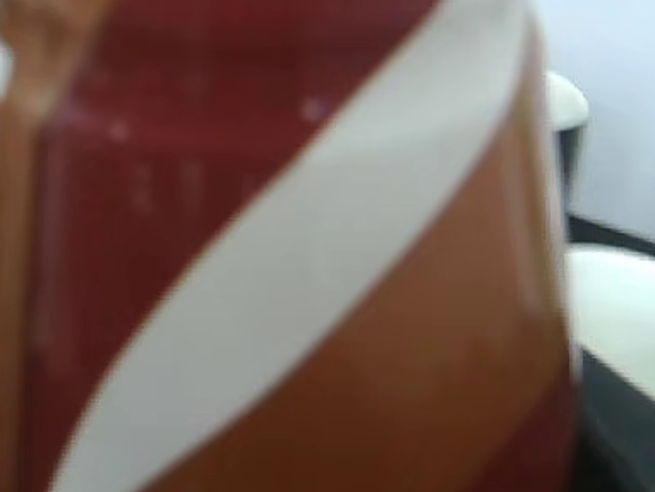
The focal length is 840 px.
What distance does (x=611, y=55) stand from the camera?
48.2 cm

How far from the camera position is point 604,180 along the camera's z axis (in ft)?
1.679

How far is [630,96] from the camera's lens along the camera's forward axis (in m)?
0.488

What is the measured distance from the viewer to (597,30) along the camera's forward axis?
479 mm

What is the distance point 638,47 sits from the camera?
0.475 metres

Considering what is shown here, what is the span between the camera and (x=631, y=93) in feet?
1.597

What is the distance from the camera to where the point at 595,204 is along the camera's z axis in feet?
1.706
